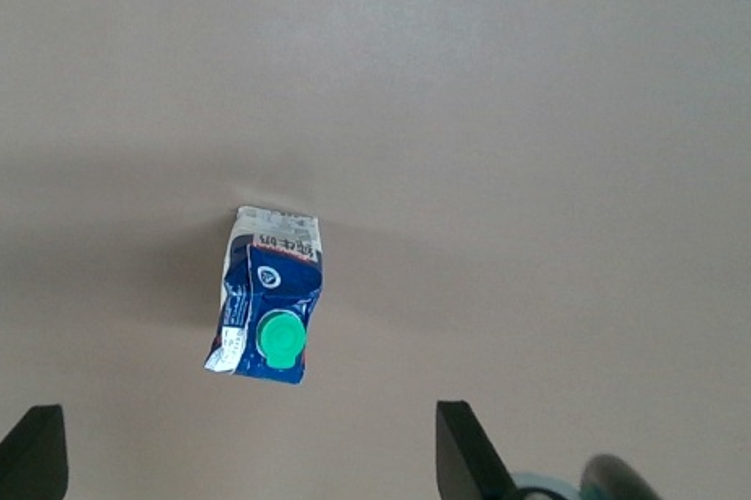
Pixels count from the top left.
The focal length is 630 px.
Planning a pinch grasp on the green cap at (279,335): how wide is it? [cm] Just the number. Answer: 3.1
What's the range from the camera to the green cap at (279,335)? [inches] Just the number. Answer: 16.1
